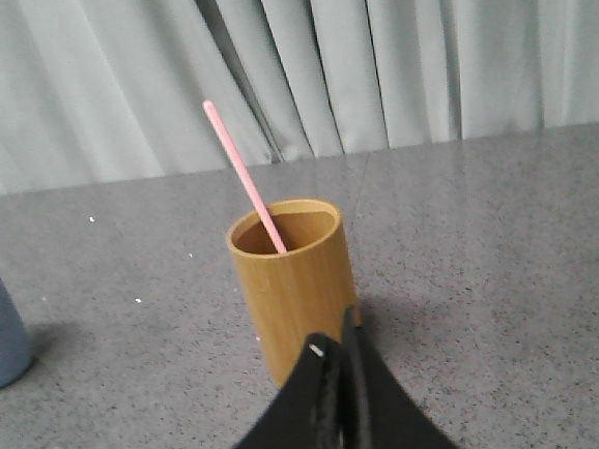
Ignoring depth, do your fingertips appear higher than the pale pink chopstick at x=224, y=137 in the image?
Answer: No
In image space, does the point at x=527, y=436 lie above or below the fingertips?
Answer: Below
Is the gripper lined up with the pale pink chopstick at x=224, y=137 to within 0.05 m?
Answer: No
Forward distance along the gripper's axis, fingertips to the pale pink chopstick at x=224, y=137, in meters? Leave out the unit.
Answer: 0.270
